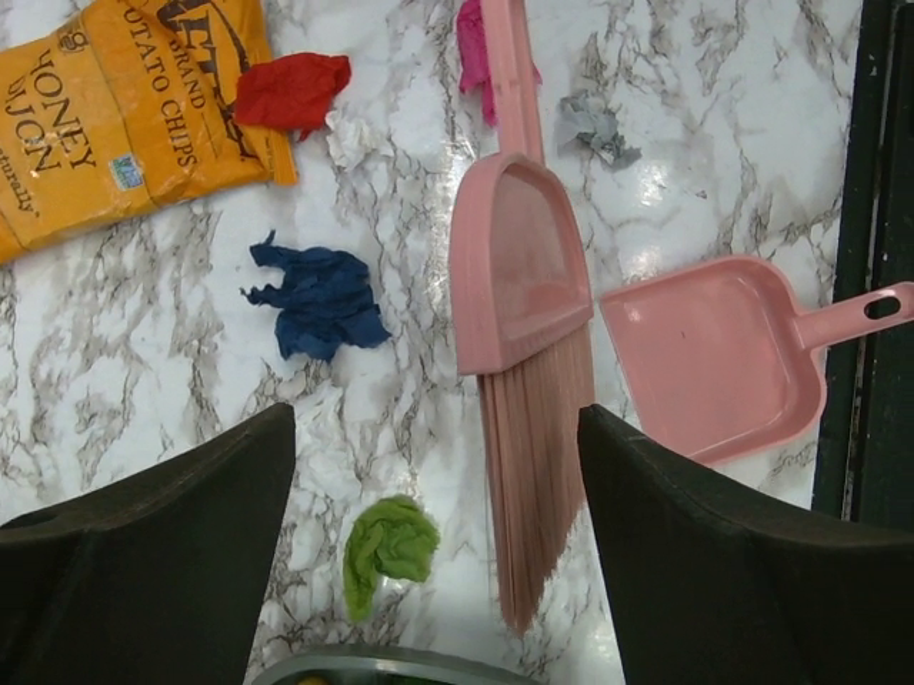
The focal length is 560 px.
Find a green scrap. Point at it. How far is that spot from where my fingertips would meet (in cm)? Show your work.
Where the fingertips would meet: pixel (436, 419), depth ≈ 14.9 cm
Green scrap: pixel (392, 543), depth ≈ 39.1 cm
Forward = object depth - fingertip depth = 39.1 - 14.9 = 24.2 cm
Right of the fingertips ≈ -4.2 cm
Down from the fingertips ≈ 11.7 cm
Straight-line distance = sqrt(forward^2 + right^2 + down^2) = sqrt(24.2^2 + (-4.2)^2 + 11.7^2) = 27.2 cm
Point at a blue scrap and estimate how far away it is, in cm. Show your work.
Location: (324, 298)
Edge pixels: (295, 249), (331, 358)
Size in pixels = sqrt((331 - 295)^2 + (358 - 249)^2) = 115 px
Actual size ≈ 8.5 cm
Depth = focal length * actual size / size in pixels = 560 * 8.5 / 115 = 41.4 cm
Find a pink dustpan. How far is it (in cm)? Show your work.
Location: (719, 348)
Edge pixels: (745, 256), (799, 434)
Size in pixels = sqrt((799 - 745)^2 + (434 - 256)^2) = 186 px
Actual size ≈ 13.1 cm
Depth = focal length * actual size / size in pixels = 560 * 13.1 / 186 = 39.4 cm
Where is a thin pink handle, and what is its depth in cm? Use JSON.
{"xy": [521, 127], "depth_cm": 15.3}
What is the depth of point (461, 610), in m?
0.405
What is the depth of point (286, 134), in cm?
41.5
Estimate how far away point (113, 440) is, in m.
0.415
